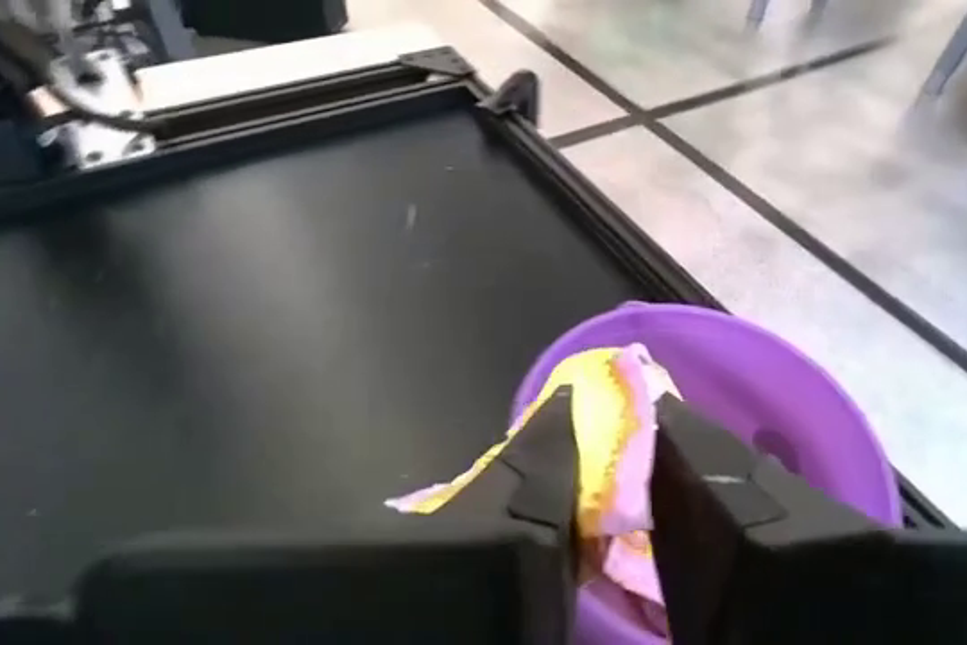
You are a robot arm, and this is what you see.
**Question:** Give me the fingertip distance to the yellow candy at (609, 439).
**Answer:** about 0.8 inches

